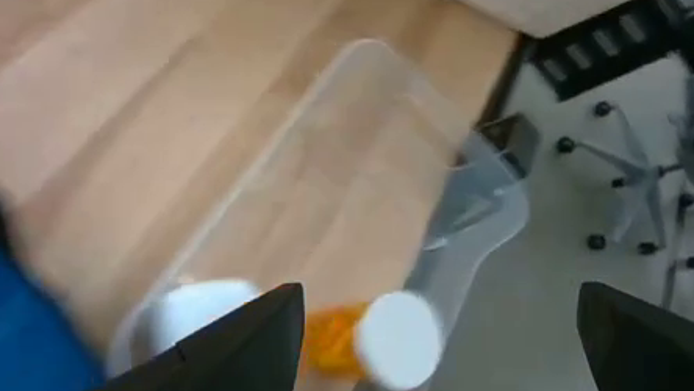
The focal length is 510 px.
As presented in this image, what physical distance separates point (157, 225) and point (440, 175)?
7.65 inches

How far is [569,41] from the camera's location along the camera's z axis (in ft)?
2.39

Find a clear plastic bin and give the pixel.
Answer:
(364,161)

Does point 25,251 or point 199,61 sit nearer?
point 25,251

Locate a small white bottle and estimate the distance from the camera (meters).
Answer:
(199, 310), 0.194 meters

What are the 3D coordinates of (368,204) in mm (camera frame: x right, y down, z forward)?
(14, 6, 325)

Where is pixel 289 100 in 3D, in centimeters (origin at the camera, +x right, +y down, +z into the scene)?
(-3.3, -5.7, 31.4)

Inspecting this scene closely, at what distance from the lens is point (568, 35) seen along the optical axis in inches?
28.49

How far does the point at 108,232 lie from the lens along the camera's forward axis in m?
0.24

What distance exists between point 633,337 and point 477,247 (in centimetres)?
24.4

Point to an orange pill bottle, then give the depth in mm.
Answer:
(372, 341), 219 mm

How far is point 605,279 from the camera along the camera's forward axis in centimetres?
197.7

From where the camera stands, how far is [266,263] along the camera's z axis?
0.920ft

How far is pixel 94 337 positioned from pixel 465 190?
242 mm

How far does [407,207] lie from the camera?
0.34 m

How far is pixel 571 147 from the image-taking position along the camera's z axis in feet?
6.60

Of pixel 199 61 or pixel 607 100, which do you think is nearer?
pixel 199 61

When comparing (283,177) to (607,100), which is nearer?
(283,177)

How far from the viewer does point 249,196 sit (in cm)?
28.5

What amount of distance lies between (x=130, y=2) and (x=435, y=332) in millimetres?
230
